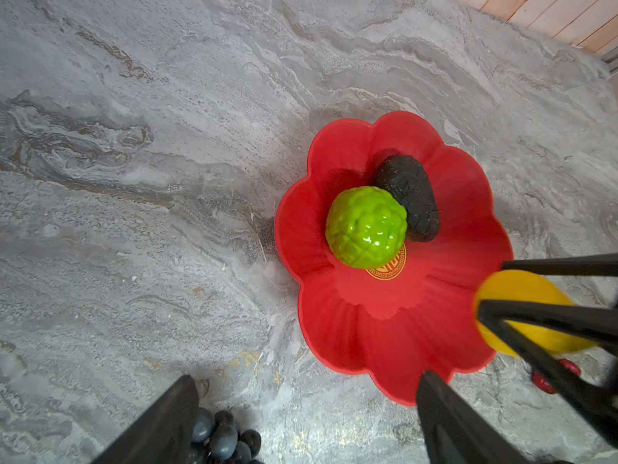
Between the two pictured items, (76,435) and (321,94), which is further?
(321,94)

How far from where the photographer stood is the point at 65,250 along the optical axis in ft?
0.672

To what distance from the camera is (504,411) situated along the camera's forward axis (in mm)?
301

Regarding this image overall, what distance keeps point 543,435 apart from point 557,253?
0.225 metres

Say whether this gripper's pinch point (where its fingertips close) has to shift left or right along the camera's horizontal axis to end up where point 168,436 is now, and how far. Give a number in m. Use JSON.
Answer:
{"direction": "left", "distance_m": 0.039}

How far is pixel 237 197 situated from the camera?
0.254 m

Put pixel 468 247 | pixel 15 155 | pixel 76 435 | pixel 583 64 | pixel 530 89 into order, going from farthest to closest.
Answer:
1. pixel 583 64
2. pixel 530 89
3. pixel 468 247
4. pixel 15 155
5. pixel 76 435

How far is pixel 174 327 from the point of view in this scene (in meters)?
0.217

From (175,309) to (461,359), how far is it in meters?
0.266

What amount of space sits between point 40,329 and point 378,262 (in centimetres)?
26.8

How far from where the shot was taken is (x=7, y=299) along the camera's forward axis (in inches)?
7.42

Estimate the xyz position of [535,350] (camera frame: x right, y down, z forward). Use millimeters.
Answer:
(135, 66, 154)

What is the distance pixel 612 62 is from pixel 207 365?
88.6 cm

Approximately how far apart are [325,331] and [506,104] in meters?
0.433

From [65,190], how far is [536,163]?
1.914 ft

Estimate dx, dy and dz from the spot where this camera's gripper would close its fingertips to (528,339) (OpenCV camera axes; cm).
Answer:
(13.5, 0.7, 6.5)

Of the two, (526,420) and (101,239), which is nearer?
(101,239)

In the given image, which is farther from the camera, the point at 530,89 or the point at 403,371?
the point at 530,89

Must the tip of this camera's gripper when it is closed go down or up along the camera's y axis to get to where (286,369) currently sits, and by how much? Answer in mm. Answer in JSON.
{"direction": "down", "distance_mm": 66}

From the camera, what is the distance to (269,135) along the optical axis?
27.7 cm

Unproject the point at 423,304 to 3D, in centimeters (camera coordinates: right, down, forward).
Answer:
(12.7, 7.6, 29.0)

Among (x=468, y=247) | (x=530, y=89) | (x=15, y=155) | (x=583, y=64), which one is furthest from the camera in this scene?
(x=583, y=64)

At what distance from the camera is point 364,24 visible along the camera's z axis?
1.140ft

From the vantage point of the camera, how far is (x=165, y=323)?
8.49 inches

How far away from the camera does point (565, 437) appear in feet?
1.054

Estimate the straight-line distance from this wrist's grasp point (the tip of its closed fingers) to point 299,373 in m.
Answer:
0.164

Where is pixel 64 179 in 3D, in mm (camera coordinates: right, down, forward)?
(-203, -40, 214)
